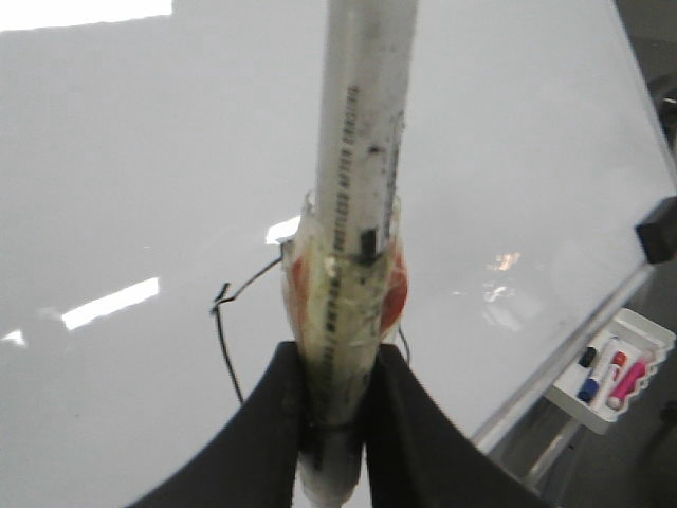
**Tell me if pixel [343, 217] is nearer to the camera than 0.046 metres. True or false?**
false

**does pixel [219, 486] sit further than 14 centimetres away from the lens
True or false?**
false

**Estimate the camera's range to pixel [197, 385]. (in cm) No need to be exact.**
It's 28 centimetres away.

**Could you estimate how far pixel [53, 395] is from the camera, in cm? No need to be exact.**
About 24 centimetres.

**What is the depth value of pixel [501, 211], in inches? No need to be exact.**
Estimated at 19 inches.

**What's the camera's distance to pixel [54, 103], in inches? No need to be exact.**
10 inches.

